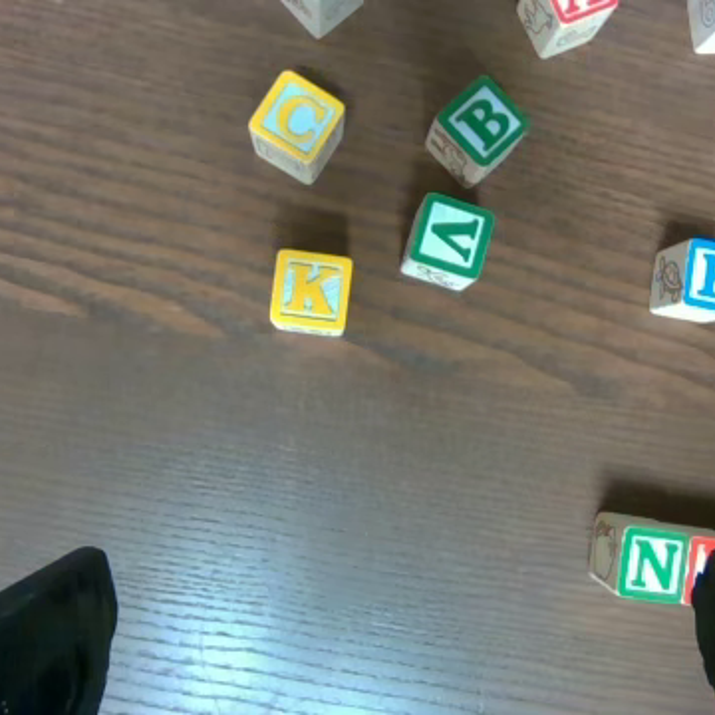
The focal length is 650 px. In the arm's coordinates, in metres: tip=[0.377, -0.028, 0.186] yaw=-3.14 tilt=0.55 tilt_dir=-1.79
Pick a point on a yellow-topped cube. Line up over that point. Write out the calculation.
Yellow-topped cube: pixel (312, 275)
Where the gripper would land: (338, 466)
Error right in the image: about -0.013 m
Error up in the image: about 0.078 m
Image right, in the arm's axes = (cos(yaw), sin(yaw)) = (cos(-3.14), sin(-3.14)) = (-1.000, -0.002)
Image up, in the arm's axes = (-sin(yaw), cos(yaw)) = (0.002, -1.000)
Move = error right * image right + error up * image up = -0.013 * (-1.000, -0.002) + 0.078 * (0.002, -1.000) = (0.013, -0.078) m
Goal = tip + move = (0.377, -0.028) + (0.013, -0.078) = (0.390, -0.106) m
Distance to move = sqrt(0.013^2 + (-0.078)^2) = 0.079 m
Lined up before moving (within 0.02 m)? 0.079 >= 0.02, so no
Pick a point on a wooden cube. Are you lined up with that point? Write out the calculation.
Wooden cube: pixel (481, 126)
Where the gripper would land: (338, 466)
Error right in the image: about 0.055 m
Error up in the image: about 0.144 m
Image right, in the arm's axes = (cos(yaw), sin(yaw)) = (cos(-3.14), sin(-3.14)) = (-1.000, -0.002)
Image up, in the arm's axes = (-sin(yaw), cos(yaw)) = (0.002, -1.000)
Move = error right * image right + error up * image up = 0.055 * (-1.000, -0.002) + 0.144 * (0.002, -1.000) = (-0.055, -0.144) m
Goal = tip + move = (0.377, -0.028) + (-0.055, -0.144) = (0.322, -0.172) m
Distance to move = sqrt((-0.055)^2 + (-0.144)^2) = 0.154 m
Lined up (within 0.02 m)? 0.154 >= 0.02, so no
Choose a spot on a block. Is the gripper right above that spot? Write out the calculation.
Block: pixel (296, 126)
Where the gripper would land: (338, 466)
Error right in the image: about -0.021 m
Error up in the image: about 0.139 m
Image right, in the arm's axes = (cos(yaw), sin(yaw)) = (cos(-3.14), sin(-3.14)) = (-1.000, -0.002)
Image up, in the arm's axes = (-sin(yaw), cos(yaw)) = (0.002, -1.000)
Move = error right * image right + error up * image up = -0.021 * (-1.000, -0.002) + 0.139 * (0.002, -1.000) = (0.021, -0.139) m
Goal = tip + move = (0.377, -0.028) + (0.021, -0.139) = (0.398, -0.167) m
Distance to move = sqrt(0.021^2 + (-0.139)^2) = 0.141 m
Lined up (within 0.02 m)? 0.141 >= 0.02, so no
